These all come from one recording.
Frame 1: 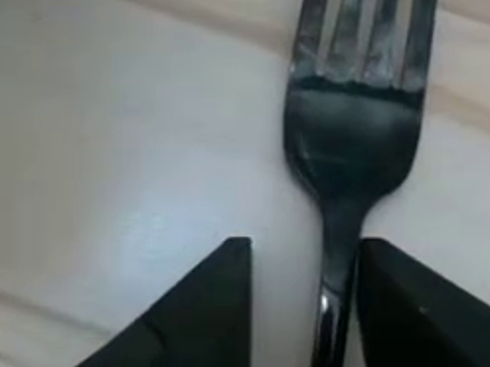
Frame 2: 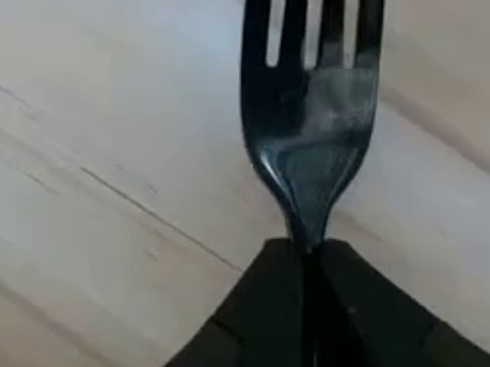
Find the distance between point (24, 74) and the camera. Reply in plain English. Point (24, 74) sits about 13.5 cm away.
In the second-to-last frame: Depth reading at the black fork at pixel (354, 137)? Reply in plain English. I'd say 9.5 cm.
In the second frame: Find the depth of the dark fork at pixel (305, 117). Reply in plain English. It's 11.2 cm away.
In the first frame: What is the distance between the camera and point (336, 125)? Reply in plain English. Maybe 9.5 cm.
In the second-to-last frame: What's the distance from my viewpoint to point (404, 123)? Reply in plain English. It's roughly 9.5 cm from the lens.
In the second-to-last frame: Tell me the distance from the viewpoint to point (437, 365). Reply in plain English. Somewhere near 7.2 cm.
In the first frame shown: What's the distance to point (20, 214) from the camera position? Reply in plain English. Approximately 9.3 cm.
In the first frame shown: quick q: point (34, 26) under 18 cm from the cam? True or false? True
